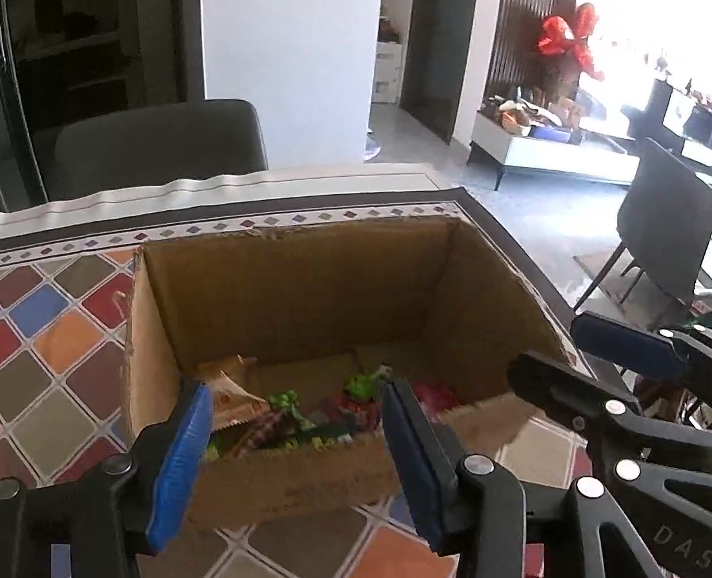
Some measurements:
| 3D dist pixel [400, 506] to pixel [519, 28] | 270.4 cm. |
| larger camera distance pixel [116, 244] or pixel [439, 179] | Pixel [439, 179]. |
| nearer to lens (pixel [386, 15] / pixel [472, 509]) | Pixel [472, 509]. |
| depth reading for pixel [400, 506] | 27.2 cm. |
